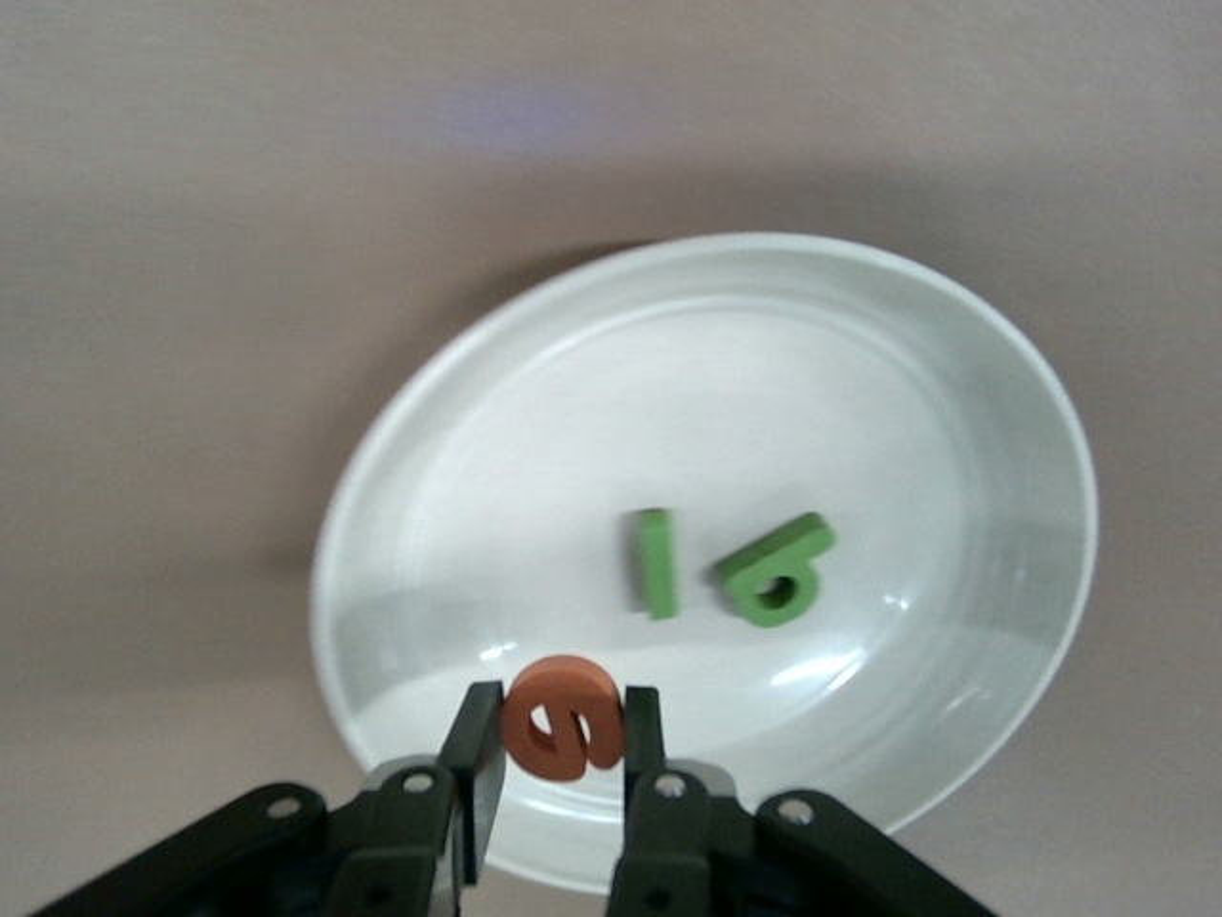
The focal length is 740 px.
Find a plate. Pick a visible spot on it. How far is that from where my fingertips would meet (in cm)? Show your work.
Where the fingertips would meet: at (567, 730), depth ≈ 16.4 cm
Plate: at (739, 383), depth ≈ 18.4 cm
Forward = object depth - fingertip depth = 18.4 - 16.4 = 2.0 cm
Right of the fingertips ≈ 4.2 cm
Down from the fingertips ≈ -7.9 cm
Total distance = √(forward² + right² + down²) = √(2.0² + 4.2² + (-7.9)²) = 9.2 cm
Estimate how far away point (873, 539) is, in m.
0.208
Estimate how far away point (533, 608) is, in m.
0.203
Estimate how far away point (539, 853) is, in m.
0.222
